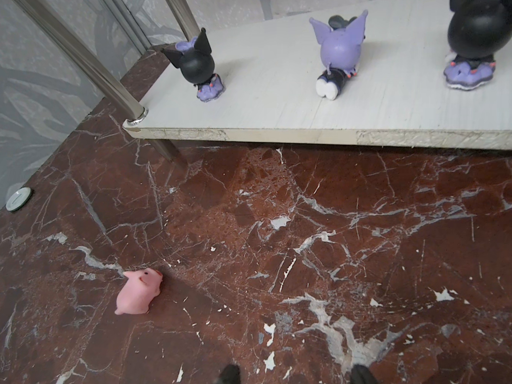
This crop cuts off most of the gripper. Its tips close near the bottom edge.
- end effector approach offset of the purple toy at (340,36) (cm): 19.5
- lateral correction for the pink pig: left
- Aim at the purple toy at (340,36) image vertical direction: up
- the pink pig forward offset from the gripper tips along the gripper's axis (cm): 13.6
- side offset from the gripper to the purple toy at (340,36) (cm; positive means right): +3.8
